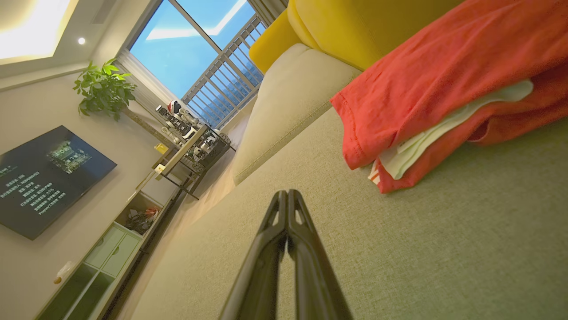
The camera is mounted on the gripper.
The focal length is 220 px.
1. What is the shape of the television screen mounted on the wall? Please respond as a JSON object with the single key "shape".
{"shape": "rectangular"}
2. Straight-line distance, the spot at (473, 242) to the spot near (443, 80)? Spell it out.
twelve centimetres
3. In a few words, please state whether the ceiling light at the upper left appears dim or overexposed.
Bright and overexposed.
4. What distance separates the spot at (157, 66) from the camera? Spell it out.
three hundred eighty-three centimetres
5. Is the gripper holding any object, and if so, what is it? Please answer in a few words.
It is holding nothing.
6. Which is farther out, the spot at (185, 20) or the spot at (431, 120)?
the spot at (185, 20)
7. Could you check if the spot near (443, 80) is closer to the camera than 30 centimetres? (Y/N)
Y
